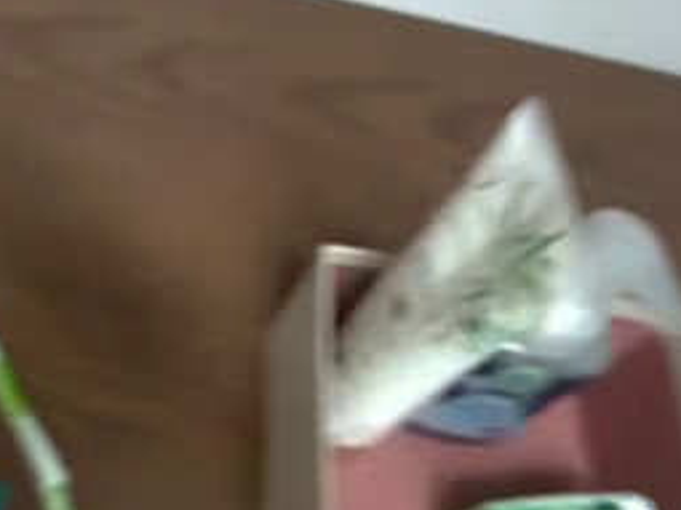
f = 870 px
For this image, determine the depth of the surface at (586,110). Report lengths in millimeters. ~679 millimeters
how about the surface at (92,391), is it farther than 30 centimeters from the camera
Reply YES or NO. YES
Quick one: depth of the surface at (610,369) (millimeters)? ~499 millimeters
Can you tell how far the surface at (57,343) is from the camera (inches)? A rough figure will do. ~17 inches
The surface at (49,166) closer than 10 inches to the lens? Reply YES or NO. NO
